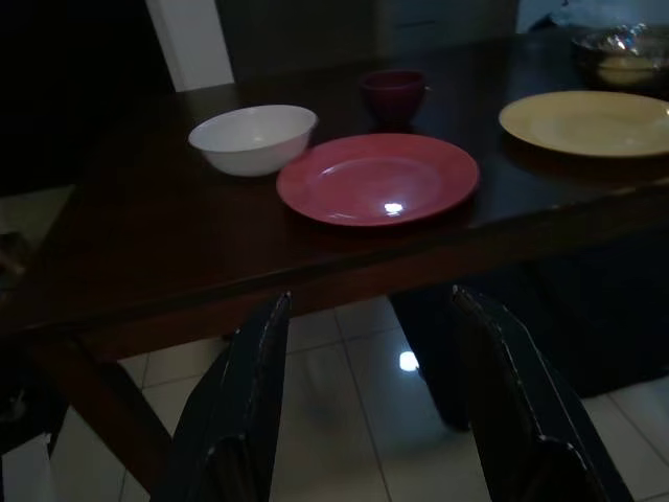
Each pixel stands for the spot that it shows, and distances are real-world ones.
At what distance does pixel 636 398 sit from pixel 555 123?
2.365 feet

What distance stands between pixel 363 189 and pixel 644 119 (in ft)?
1.112

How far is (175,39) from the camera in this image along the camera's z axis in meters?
1.053

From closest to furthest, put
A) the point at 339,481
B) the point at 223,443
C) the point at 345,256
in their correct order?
the point at 223,443 → the point at 345,256 → the point at 339,481

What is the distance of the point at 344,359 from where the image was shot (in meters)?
1.073

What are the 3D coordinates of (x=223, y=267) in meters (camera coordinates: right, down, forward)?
(-0.096, 0.014, 0.356)

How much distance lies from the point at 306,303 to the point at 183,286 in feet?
0.329

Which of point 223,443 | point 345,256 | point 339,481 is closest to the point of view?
point 223,443

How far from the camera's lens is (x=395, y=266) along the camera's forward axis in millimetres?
355

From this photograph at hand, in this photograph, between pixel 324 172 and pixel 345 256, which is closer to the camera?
pixel 345 256

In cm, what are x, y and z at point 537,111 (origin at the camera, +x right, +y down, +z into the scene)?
(24.5, -17.0, 52.3)

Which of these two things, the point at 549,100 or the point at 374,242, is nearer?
the point at 374,242

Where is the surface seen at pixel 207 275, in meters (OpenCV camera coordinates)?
(-0.107, 0.021, 0.349)

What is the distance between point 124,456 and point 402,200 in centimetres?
38.0

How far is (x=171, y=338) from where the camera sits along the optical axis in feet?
1.150

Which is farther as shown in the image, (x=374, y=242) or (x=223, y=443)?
(x=374, y=242)

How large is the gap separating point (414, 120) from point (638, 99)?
264mm

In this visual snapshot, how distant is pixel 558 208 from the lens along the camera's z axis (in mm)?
367

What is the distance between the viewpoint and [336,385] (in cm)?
101.0

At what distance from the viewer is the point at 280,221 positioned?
0.403 m

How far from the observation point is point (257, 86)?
838mm

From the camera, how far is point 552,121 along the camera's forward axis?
50.7 centimetres

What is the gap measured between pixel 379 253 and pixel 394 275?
26 mm
